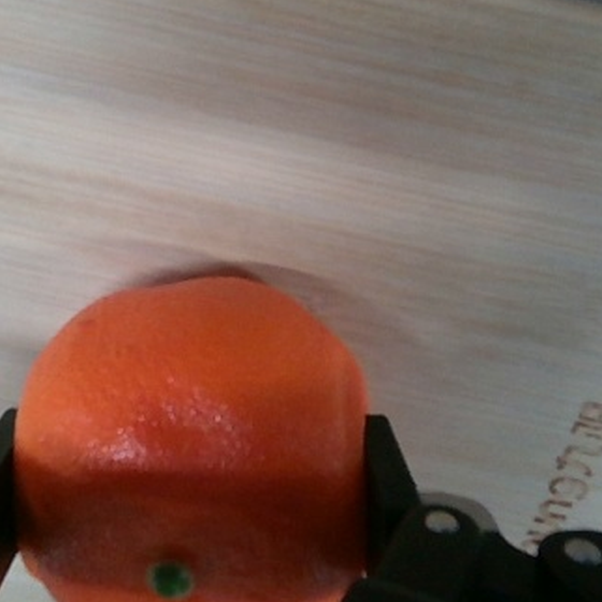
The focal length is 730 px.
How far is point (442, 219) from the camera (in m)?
0.155
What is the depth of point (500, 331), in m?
0.164
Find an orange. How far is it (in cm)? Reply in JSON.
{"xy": [191, 419], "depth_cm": 12.2}
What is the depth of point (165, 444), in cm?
12.1
